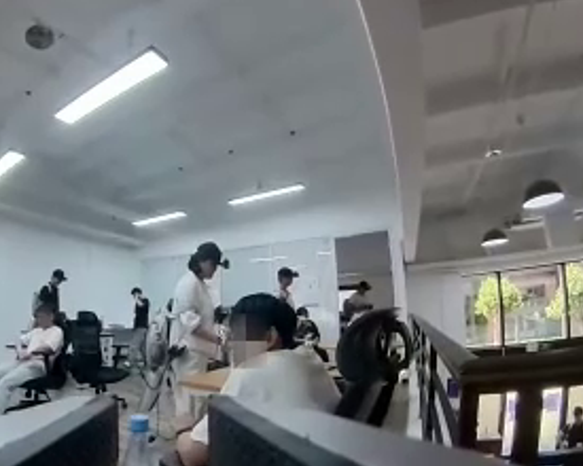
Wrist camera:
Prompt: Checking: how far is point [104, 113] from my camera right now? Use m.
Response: Point [104, 113] sits about 3.44 meters away.

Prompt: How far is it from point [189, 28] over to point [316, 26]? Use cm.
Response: About 118 centimeters, straight-line.

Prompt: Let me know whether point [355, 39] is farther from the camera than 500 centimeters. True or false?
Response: false

